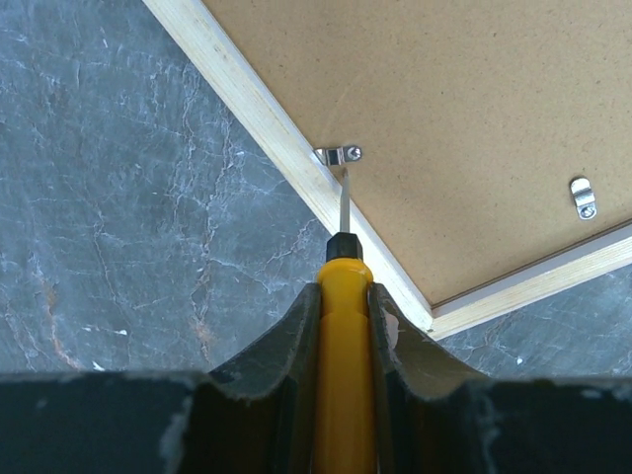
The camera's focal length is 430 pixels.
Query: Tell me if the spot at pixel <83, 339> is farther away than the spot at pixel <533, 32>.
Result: Yep.
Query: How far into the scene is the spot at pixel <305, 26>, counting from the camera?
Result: About 17 centimetres.
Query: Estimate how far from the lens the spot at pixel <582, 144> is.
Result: About 17 centimetres.
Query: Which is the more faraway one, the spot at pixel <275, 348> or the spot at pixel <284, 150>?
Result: The spot at pixel <284, 150>.
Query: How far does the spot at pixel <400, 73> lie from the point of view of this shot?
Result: About 17 centimetres.
